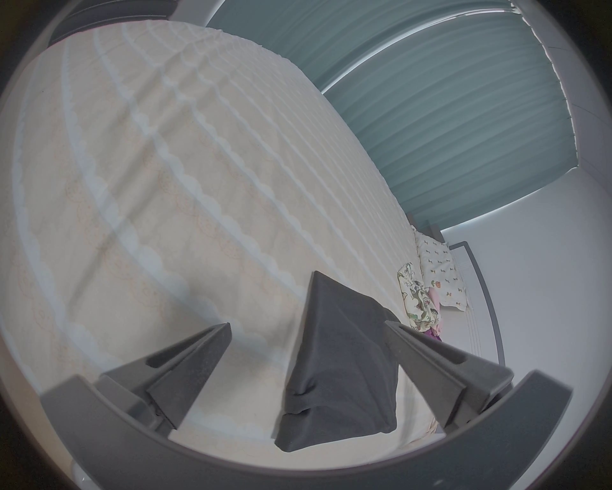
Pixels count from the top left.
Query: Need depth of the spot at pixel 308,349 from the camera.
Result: Approximately 149 millimeters.
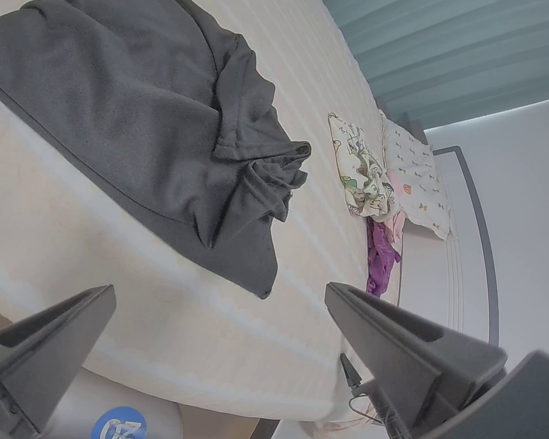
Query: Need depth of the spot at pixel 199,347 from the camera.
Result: Approximately 184 millimeters.
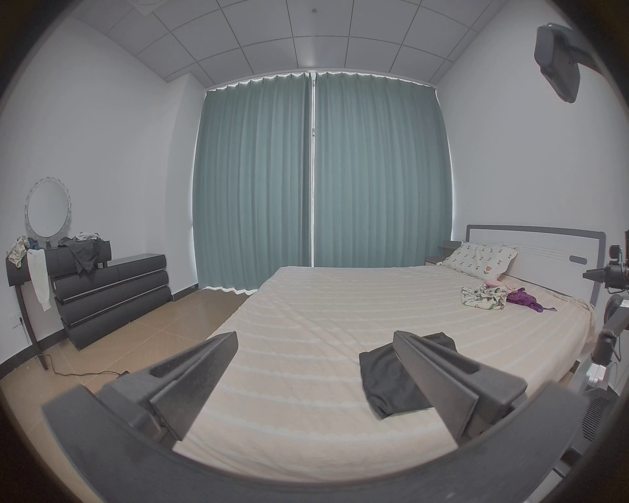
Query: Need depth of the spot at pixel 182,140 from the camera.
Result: Approximately 1524 millimeters.
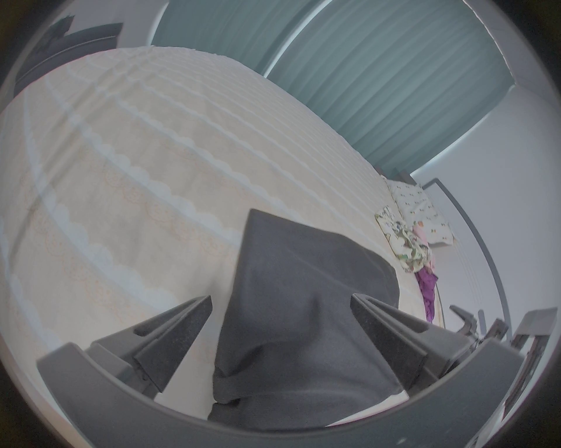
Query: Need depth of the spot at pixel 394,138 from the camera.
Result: Approximately 1159 millimeters.
